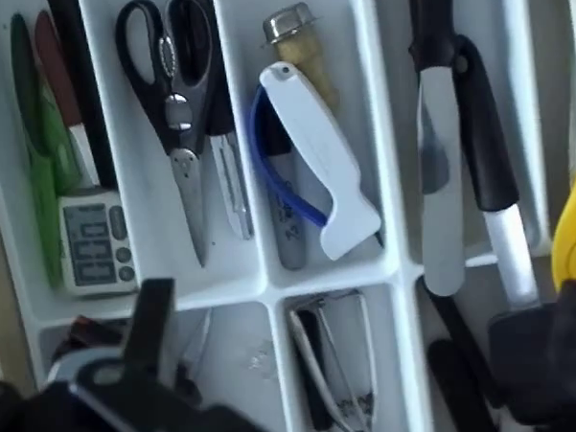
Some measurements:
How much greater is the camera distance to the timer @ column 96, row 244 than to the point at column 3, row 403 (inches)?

17.0 in

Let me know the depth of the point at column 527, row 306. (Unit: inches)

18.9 in

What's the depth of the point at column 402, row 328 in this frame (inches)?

20.3 in

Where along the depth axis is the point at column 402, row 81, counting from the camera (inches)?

19.4 in

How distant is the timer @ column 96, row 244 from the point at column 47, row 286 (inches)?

2.1 in

